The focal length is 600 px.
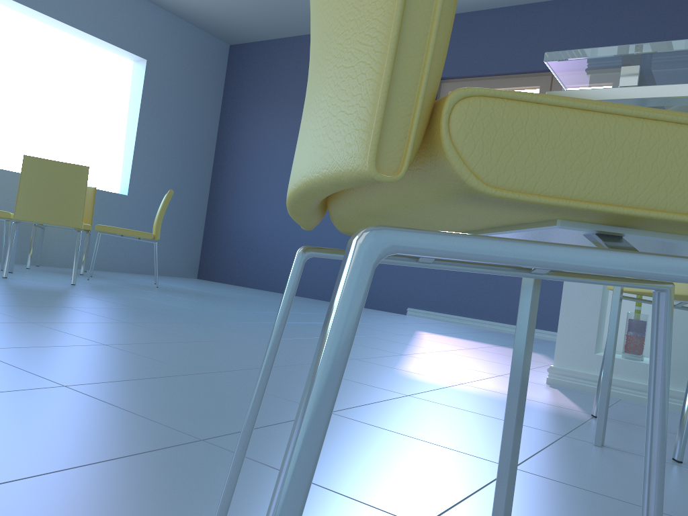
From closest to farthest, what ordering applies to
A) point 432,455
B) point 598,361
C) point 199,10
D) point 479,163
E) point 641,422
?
1. point 479,163
2. point 432,455
3. point 641,422
4. point 598,361
5. point 199,10

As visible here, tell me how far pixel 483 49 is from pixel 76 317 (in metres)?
3.79

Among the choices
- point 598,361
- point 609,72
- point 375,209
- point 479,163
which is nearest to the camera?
point 479,163

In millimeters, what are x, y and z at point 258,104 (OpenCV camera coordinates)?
(-865, -1550, 6014)

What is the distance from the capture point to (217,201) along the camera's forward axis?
621 cm

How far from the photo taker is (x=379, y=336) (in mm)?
2888

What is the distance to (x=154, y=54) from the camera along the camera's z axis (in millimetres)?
5561

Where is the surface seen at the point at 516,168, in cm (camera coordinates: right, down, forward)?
(6, -3, 22)

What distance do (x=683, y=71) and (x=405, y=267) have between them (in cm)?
424

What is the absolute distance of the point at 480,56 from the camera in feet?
15.5

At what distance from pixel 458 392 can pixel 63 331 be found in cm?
118

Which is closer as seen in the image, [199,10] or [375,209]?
[375,209]

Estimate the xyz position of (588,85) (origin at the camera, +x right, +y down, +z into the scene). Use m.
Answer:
(0.32, -0.23, 0.78)

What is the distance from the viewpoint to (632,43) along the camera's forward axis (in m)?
4.11

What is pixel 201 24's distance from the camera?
585cm

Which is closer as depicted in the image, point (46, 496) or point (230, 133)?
point (46, 496)

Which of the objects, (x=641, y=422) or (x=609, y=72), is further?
(x=641, y=422)

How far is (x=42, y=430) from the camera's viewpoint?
888 mm

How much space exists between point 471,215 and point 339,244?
16.5 feet

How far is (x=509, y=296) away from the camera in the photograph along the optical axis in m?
4.42

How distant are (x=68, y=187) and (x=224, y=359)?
227 cm

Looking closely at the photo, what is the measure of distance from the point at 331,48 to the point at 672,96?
54 centimetres

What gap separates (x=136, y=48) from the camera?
17.7ft
